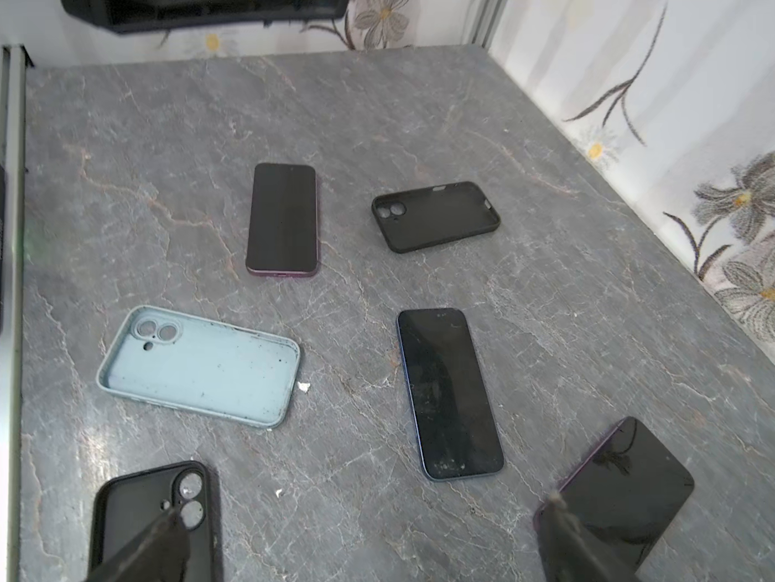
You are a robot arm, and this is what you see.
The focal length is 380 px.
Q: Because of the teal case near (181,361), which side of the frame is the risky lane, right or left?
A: left
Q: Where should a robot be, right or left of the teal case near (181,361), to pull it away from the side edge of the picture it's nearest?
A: right
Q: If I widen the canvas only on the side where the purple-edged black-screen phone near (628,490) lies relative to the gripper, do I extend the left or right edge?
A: right
